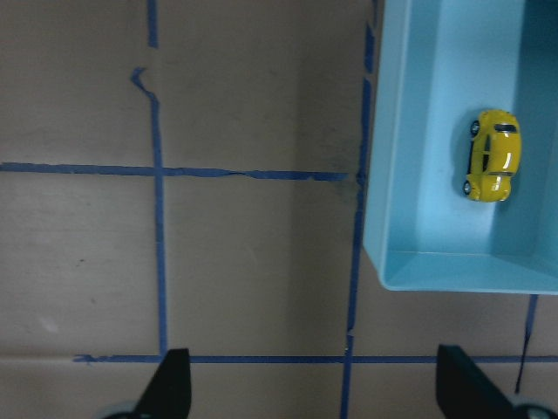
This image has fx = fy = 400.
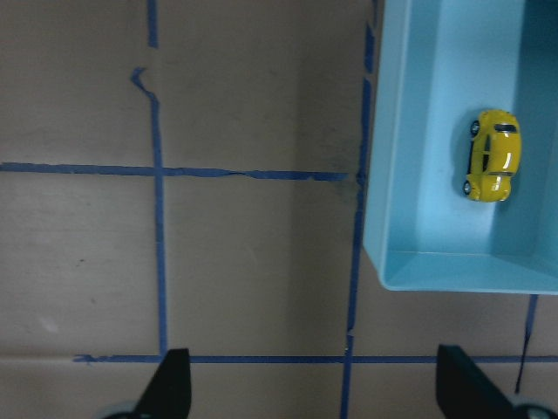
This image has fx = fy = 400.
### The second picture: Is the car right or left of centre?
right

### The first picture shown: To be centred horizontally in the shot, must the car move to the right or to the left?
left

